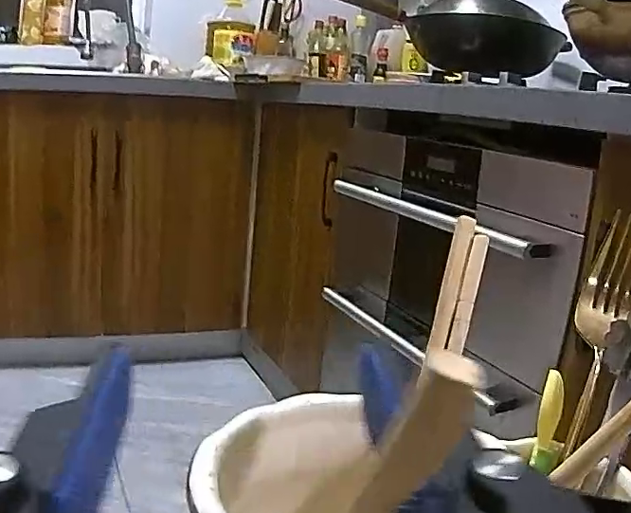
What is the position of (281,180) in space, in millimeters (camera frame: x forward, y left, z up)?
(1419, 81, 185)

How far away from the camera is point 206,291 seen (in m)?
1.611

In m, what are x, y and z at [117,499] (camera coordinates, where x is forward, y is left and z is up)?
(1.027, 0.371, -0.481)

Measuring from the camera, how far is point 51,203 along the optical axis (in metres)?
1.352

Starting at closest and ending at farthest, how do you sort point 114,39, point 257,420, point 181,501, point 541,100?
point 257,420
point 541,100
point 181,501
point 114,39

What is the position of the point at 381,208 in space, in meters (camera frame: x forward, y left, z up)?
(1.033, -0.117, 0.085)

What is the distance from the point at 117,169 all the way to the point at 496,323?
1029mm

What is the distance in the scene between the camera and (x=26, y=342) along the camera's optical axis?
1.413 meters

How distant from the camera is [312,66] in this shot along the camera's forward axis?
177.4 centimetres

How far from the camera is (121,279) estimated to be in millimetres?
1492

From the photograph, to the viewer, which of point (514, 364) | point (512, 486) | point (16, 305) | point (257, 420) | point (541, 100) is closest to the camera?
point (512, 486)

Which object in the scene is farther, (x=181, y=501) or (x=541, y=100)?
(x=181, y=501)

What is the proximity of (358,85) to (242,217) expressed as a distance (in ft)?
2.190

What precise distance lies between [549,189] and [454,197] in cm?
19.0

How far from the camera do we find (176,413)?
137.3 centimetres

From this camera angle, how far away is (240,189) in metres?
1.572

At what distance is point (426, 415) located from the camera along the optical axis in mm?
77

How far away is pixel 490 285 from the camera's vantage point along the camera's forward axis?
78.9cm

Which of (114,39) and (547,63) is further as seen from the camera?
(114,39)

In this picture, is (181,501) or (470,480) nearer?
(470,480)

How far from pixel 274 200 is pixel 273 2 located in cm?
81.5

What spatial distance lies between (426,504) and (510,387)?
2.381 feet

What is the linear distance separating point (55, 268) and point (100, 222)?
0.564 ft
